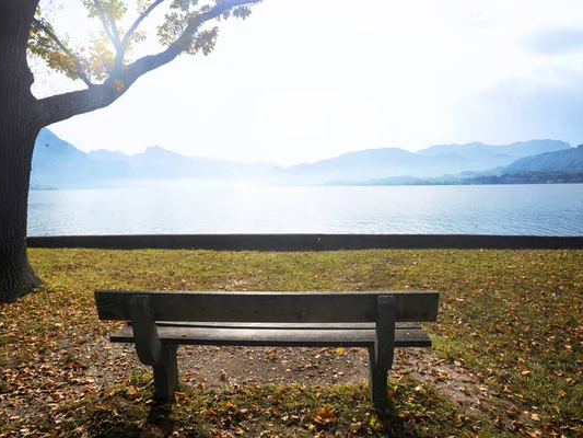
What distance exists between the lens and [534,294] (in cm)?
704

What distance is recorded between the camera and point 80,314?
19.4 feet

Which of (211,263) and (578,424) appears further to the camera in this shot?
(211,263)

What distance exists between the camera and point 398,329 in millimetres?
3349

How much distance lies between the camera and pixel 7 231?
658cm

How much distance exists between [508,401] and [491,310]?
297cm

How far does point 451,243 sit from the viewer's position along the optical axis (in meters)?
13.0

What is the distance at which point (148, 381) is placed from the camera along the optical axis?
12.4 ft

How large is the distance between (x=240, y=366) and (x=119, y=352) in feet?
5.65

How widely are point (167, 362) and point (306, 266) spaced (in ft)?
21.8

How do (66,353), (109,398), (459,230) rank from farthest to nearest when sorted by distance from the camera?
(459,230) > (66,353) > (109,398)

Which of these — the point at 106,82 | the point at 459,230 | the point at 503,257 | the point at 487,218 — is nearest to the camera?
the point at 106,82

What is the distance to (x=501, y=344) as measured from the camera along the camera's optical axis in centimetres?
505

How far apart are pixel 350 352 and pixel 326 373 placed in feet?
2.12

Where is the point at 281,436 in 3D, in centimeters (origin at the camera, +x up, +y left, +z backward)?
(-192, 8, -301)

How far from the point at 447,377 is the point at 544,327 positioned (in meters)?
2.84

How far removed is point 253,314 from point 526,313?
5.67m

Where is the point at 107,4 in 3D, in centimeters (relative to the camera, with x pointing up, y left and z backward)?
(600, 515, -969)

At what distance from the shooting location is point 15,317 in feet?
18.7

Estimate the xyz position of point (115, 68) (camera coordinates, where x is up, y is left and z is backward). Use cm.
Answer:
(383, 448, -880)

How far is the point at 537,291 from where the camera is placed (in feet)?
23.5

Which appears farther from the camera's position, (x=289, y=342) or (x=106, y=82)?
(x=106, y=82)

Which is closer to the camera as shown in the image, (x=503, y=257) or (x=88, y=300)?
(x=88, y=300)
